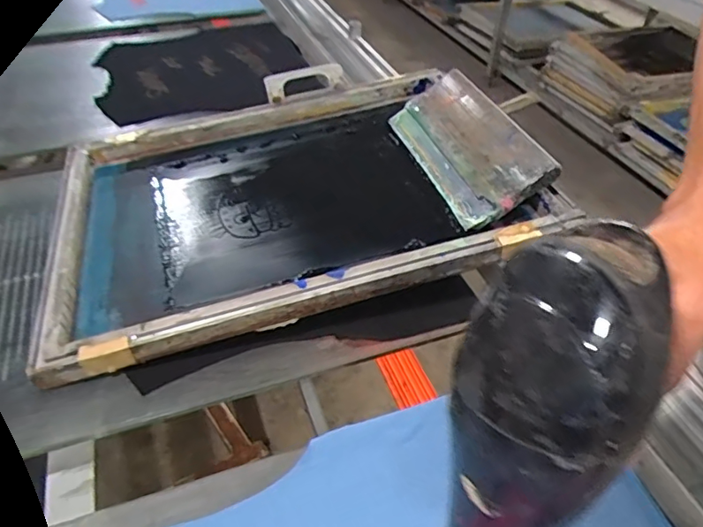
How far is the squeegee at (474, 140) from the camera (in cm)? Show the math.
Edge pixels: (430, 85), (516, 206)
Physical size ≈ 18.4 cm
Apparent size = √((516 − 430)² + (206 − 85)²) = 148 px
Focal length ≈ 540 px
Distance from the camera = focal length × physical size / apparent size = 540 × 18.4 / 148 = 67.1 cm
